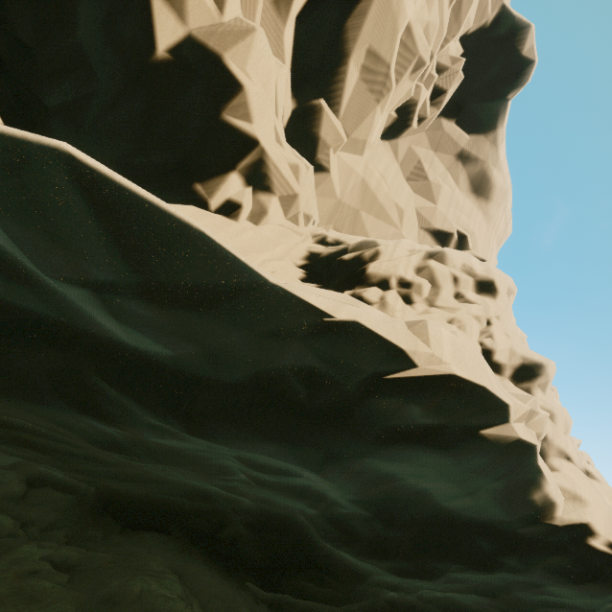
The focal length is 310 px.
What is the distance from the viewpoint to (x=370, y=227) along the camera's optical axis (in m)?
16.5

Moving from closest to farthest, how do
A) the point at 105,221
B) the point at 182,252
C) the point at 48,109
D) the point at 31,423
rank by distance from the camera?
the point at 105,221 < the point at 182,252 < the point at 31,423 < the point at 48,109

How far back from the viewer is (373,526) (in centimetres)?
645

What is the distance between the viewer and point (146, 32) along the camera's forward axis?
7541 mm

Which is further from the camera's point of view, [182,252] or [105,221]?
[182,252]

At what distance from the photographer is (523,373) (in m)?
7.45

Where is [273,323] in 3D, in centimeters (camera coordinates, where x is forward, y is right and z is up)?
(313, -33, -18)

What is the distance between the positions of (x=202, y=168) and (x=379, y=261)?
531cm

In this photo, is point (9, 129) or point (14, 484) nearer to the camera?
point (9, 129)

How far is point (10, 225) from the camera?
2111mm

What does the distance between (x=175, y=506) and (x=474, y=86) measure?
26906 millimetres

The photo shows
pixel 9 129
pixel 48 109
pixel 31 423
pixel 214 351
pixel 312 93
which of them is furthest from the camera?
pixel 312 93

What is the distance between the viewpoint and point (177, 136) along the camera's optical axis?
8100 mm

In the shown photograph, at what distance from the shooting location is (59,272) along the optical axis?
2507 millimetres

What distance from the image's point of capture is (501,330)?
7.69 m

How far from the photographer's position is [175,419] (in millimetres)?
3545

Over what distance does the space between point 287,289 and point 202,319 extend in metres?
0.86

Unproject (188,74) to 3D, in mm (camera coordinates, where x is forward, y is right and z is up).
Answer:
(7846, -3006, 5924)

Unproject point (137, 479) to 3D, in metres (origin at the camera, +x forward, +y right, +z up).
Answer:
(8.20, -4.50, -4.62)

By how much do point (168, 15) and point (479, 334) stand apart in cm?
1088

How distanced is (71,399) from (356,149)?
15231mm

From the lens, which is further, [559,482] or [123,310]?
[559,482]

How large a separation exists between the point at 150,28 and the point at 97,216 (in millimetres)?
8676
